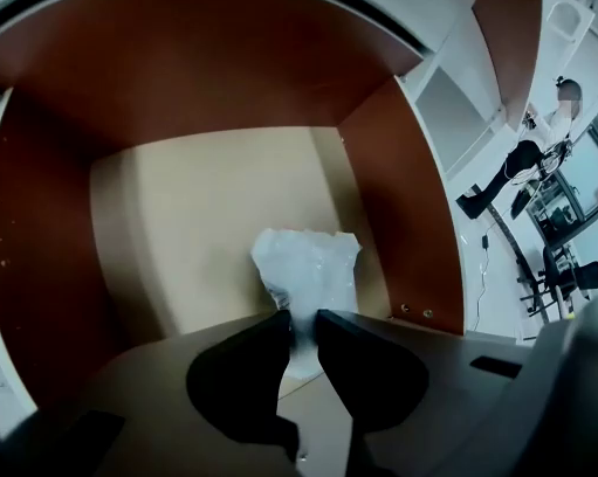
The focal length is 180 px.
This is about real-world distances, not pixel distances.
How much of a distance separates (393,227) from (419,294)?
0.087 m

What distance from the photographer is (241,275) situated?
16.5cm

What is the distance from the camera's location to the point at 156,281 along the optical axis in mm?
135

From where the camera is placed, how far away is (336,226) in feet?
0.674

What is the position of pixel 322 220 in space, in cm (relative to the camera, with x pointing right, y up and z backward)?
(2.7, 2.1, -20.0)

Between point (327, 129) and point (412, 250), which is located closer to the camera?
point (412, 250)

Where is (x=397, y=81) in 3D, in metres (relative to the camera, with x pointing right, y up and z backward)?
(0.098, 0.156, -0.123)

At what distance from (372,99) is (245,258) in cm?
21.9

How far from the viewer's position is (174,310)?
0.139 meters

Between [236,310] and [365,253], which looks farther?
[365,253]

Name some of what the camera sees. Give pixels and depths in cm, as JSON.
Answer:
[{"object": "drawer", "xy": [162, 222], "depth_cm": 14.1}]

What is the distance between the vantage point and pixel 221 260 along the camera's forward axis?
0.522 ft

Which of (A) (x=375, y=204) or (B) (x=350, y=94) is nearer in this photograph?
(B) (x=350, y=94)

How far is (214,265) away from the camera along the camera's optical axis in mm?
156

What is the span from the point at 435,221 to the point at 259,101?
8.08 inches

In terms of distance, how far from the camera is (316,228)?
0.197 meters

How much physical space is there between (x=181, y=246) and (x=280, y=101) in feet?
0.545

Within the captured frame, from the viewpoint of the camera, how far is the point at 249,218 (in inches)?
6.80
